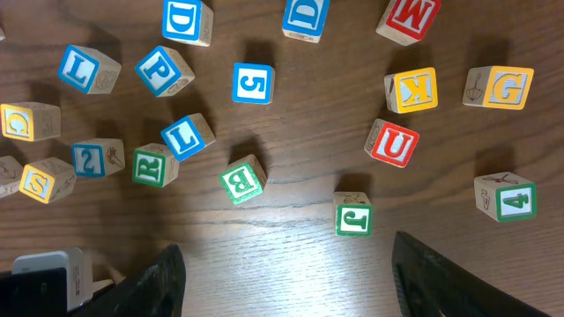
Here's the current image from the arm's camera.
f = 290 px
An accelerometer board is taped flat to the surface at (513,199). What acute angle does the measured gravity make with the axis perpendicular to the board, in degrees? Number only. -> 3
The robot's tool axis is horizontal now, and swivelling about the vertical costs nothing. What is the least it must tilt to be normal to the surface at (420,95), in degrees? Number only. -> 89
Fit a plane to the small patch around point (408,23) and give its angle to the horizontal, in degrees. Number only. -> 1
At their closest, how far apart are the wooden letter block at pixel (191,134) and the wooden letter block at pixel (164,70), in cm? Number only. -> 2.2
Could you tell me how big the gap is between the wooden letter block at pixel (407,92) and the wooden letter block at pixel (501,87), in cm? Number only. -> 3.0
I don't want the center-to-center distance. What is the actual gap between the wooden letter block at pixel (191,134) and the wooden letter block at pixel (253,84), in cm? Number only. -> 3.8
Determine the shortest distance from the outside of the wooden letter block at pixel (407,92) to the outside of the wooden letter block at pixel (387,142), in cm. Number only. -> 0.8
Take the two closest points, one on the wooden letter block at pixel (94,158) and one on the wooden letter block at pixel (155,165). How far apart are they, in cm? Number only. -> 2.3
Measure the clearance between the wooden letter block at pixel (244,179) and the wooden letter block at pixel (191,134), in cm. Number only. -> 2.4
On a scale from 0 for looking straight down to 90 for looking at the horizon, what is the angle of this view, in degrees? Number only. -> 14
